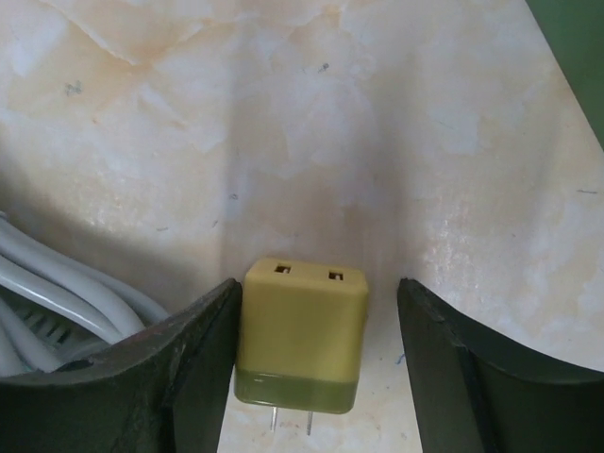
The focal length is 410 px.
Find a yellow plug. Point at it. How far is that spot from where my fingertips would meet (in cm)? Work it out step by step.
Where the fingertips would meet: at (322, 285), depth ≈ 14.9 cm
Yellow plug: at (304, 306), depth ≈ 12.7 cm
Ahead = object depth − fingertip depth = 12.7 − 14.9 = -2.2 cm
Right of the fingertips ≈ -0.5 cm
Down from the fingertips ≈ 0.3 cm
Total distance = √(ahead² + right² + down²) = √((-2.2)² + (-0.5)² + 0.3²) = 2.3 cm
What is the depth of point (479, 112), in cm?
14.0
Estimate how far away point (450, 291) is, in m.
0.153
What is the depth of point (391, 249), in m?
0.150
